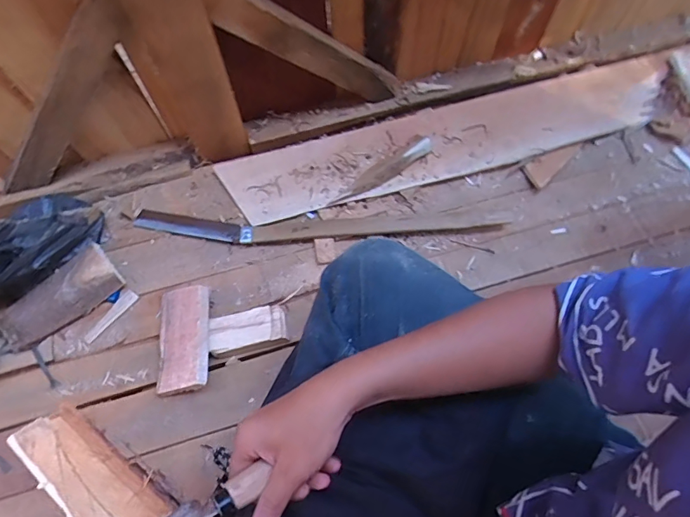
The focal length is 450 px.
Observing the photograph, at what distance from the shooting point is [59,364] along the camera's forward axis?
2.150ft

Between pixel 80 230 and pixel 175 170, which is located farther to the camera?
pixel 175 170

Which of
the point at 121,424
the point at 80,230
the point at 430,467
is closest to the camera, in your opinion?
the point at 430,467

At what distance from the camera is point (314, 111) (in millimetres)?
807

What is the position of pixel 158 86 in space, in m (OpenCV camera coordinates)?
(-0.273, -0.252, 0.652)

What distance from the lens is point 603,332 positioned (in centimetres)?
32.5

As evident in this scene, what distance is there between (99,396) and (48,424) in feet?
1.045

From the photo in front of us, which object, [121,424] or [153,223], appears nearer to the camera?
[121,424]

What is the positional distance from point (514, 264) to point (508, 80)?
35.8cm

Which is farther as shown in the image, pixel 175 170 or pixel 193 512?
pixel 175 170

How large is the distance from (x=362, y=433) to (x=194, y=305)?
34.7 centimetres

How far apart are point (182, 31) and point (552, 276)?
63.2 centimetres

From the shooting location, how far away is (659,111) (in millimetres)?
806

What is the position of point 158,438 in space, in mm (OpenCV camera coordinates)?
(-258, 249, 616)

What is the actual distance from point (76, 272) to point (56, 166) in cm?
17.7

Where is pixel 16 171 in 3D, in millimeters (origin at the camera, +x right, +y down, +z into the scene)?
(-511, -136, 693)

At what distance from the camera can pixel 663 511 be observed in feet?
0.765

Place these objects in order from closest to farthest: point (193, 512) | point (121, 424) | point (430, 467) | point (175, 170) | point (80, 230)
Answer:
point (193, 512), point (430, 467), point (121, 424), point (80, 230), point (175, 170)

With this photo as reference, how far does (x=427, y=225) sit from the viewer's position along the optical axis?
2.352 ft

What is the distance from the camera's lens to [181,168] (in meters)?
0.782

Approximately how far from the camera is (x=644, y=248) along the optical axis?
70.3cm

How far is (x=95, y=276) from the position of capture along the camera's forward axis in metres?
0.677

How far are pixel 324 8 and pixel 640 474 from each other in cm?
66.6
